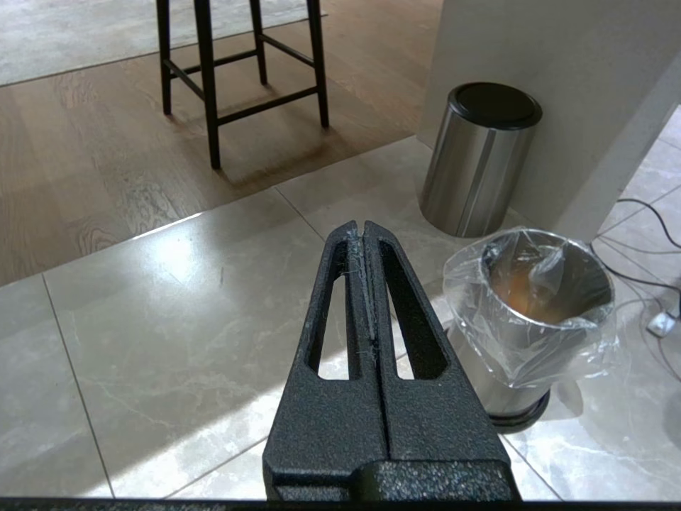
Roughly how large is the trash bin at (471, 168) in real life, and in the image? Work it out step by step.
Real size ~ 36.5 cm
Edge pixels: (448, 232), (503, 85)
Size in the image = sqrt((503 - 448)**2 + (232 - 85)**2) = 157 px
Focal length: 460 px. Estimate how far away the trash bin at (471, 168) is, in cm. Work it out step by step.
Distance = focal length * real size / size in the image = 460 * 36.5 / 157 = 106.9 cm
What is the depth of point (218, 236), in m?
1.164
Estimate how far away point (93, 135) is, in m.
1.484
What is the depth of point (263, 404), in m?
0.857
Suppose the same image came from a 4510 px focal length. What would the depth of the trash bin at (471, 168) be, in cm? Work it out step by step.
Distance = focal length * real size / size in the image = 4510 * 36.5 / 157 = 1048.5 cm
